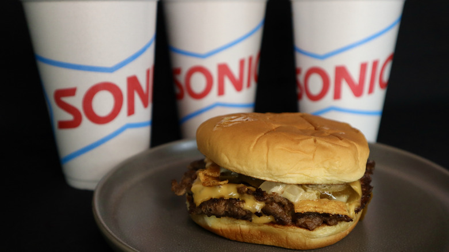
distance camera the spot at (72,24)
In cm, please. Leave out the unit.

40.3

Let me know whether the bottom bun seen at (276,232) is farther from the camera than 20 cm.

Yes.

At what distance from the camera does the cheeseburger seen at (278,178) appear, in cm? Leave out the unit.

35.3

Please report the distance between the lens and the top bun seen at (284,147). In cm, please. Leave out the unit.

35.6

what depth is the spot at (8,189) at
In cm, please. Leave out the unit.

45.6

